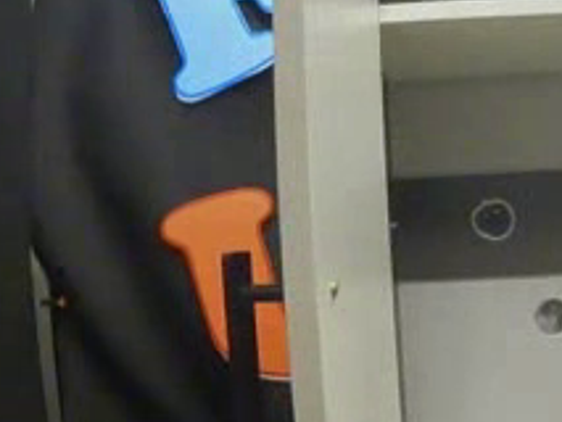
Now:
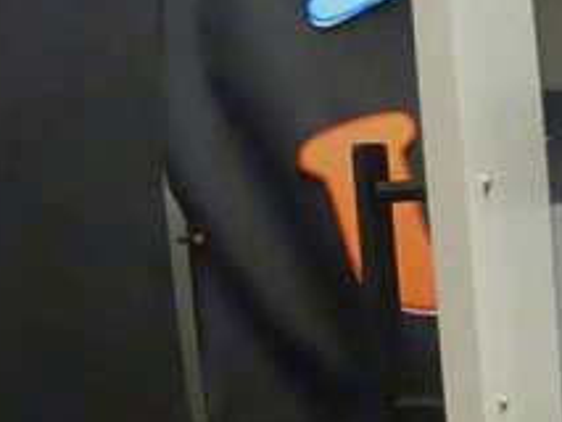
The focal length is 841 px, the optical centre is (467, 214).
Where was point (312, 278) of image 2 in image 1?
[171, 343]
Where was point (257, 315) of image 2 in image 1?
[116, 376]
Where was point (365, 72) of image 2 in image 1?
[225, 148]
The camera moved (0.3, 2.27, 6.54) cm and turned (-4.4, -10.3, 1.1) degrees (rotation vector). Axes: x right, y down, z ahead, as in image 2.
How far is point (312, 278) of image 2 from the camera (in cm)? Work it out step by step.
Match in image 1: (171, 343)
Lens distortion: too large to triangulate
Depth ≈ 110.6 cm
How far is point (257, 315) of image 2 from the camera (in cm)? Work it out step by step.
Match in image 1: (116, 376)
Lens distortion: too large to triangulate
Depth ≈ 110.3 cm
